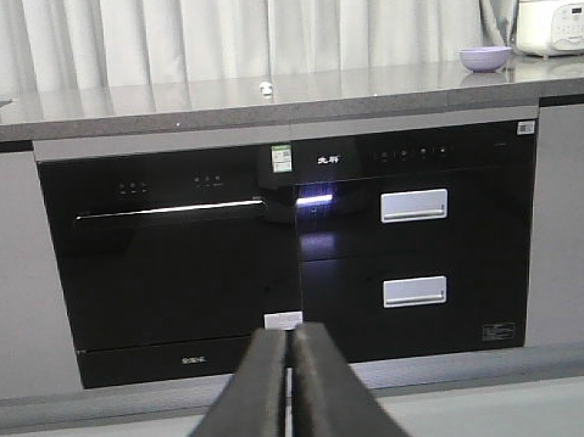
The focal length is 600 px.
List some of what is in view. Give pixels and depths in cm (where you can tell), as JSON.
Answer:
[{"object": "grey countertop", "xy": [154, 107]}, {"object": "white curtain", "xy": [215, 10], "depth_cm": 193.8}]

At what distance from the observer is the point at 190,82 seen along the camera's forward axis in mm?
1926

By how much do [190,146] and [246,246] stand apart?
28.4 centimetres

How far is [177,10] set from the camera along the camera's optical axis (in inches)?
75.59

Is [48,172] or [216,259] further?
[216,259]

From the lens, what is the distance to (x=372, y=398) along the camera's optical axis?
9.0 cm

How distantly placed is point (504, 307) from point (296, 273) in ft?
1.847

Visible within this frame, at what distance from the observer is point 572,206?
1540mm

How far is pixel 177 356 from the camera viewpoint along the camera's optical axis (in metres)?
1.600

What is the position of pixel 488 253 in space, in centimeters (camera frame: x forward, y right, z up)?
(157.3, 50.2, -9.1)

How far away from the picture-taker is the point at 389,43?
200.1 centimetres

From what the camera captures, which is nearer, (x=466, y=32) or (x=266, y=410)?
(x=266, y=410)

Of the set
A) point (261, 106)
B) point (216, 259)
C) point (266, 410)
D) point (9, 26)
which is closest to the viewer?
point (266, 410)

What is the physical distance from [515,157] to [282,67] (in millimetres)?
833

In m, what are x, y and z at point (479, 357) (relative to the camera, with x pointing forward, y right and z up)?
(1.686, 0.513, -0.381)

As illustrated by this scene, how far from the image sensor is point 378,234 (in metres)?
1.532

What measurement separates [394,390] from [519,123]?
2.564 ft

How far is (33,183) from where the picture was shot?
140.8 centimetres
